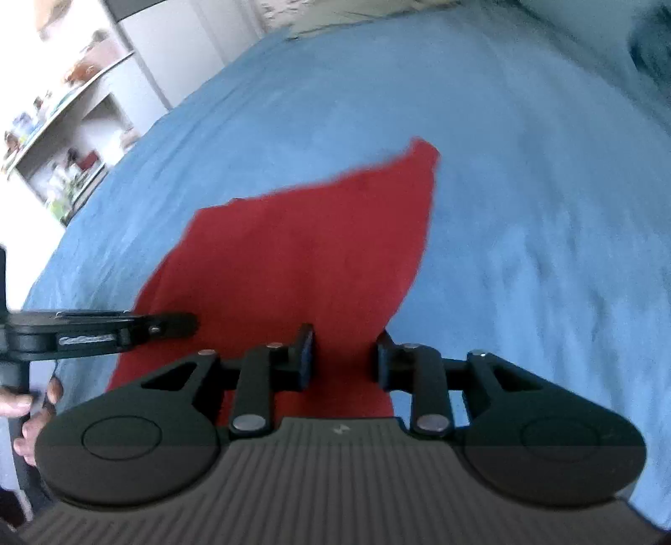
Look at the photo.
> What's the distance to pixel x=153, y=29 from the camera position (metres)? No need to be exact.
0.92 metres
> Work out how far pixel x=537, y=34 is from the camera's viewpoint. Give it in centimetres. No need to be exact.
45 centimetres
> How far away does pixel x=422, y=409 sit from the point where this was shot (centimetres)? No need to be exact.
6 centimetres
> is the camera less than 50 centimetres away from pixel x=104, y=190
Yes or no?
no
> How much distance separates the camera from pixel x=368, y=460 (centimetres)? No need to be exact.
5 centimetres
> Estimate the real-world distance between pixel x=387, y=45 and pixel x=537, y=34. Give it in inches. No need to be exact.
15 inches
